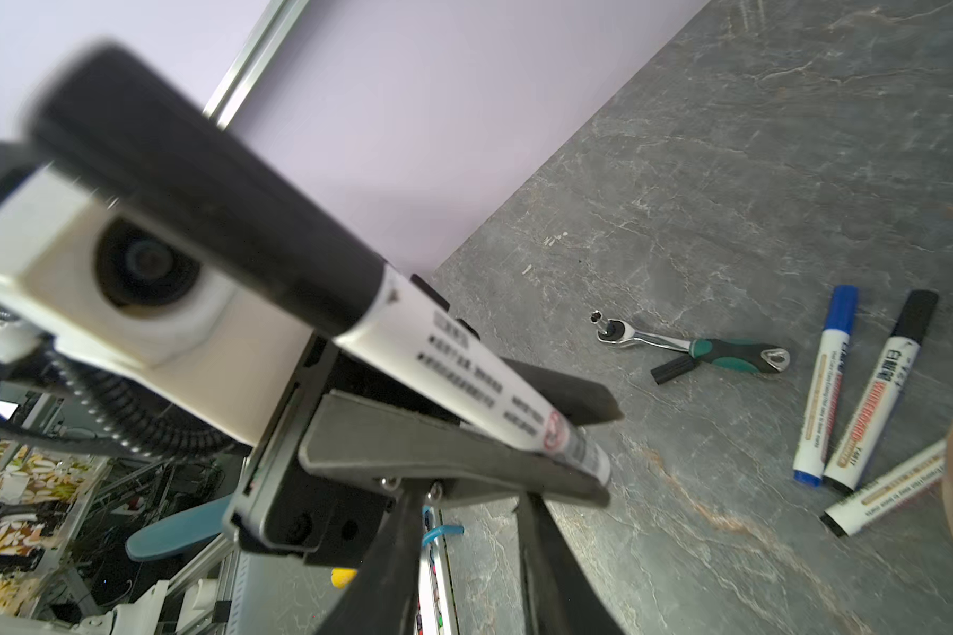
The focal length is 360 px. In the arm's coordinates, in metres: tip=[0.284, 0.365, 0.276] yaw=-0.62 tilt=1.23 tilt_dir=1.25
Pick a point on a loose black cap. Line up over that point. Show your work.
Loose black cap: at (671, 369)
Where the gripper would land: (702, 564)
Offset right in the picture ≈ 0.027 m, after correcting for the viewing angle (in raw pixels, the point is left of the landing spot)
Offset up in the picture ≈ 0.133 m
Picture right, in the arm's axes = (cos(yaw), sin(yaw)) = (cos(-0.62), sin(-0.62)) = (0.814, -0.581)
Picture up, in the arm's axes = (-sin(yaw), cos(yaw)) = (0.581, 0.814)
Move = offset right × picture right + offset up × picture up = 0.027 × (0.814, -0.581) + 0.133 × (0.581, 0.814) = (0.099, 0.093) m
Goal = tip + move = (0.284, 0.365) + (0.099, 0.093) = (0.383, 0.458) m
Length of the move = √(0.099² + 0.093²) = 0.136 m
Lined up to begin with (within 0.02 m)? 0.136 ≥ 0.02, so no
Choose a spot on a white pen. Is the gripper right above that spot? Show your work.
White pen: at (451, 362)
Where the gripper would land: (702, 564)
Offset right in the picture ≈ 0.034 m, after correcting for the viewing angle (in raw pixels, the point is left of the landing spot)
Offset up in the picture ≈ 0.011 m
Picture right, in the arm's axes = (cos(yaw), sin(yaw)) = (cos(-0.62), sin(-0.62)) = (0.814, -0.581)
Picture up, in the arm's axes = (-sin(yaw), cos(yaw)) = (0.581, 0.814)
Move = offset right × picture right + offset up × picture up = 0.034 × (0.814, -0.581) + 0.011 × (0.581, 0.814) = (0.034, -0.011) m
Goal = tip + move = (0.284, 0.365) + (0.034, -0.011) = (0.318, 0.354) m
Length of the move = √(0.034² + (-0.011)²) = 0.036 m
Lined up (within 0.02 m)? 0.036 ≥ 0.02, so no
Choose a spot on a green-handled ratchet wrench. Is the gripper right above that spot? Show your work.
Green-handled ratchet wrench: at (693, 346)
Where the gripper would land: (702, 564)
Offset right in the picture ≈ 0.050 m, after correcting for the viewing angle (in raw pixels, the point is left of the landing spot)
Offset up in the picture ≈ 0.144 m
Picture right, in the arm's axes = (cos(yaw), sin(yaw)) = (cos(-0.62), sin(-0.62)) = (0.814, -0.581)
Picture up, in the arm's axes = (-sin(yaw), cos(yaw)) = (0.581, 0.814)
Move = offset right × picture right + offset up × picture up = 0.050 × (0.814, -0.581) + 0.144 × (0.581, 0.814) = (0.124, 0.088) m
Goal = tip + move = (0.284, 0.365) + (0.124, 0.088) = (0.408, 0.453) m
Length of the move = √(0.124² + 0.088²) = 0.152 m
Lined up (within 0.02 m)? 0.152 ≥ 0.02, so no
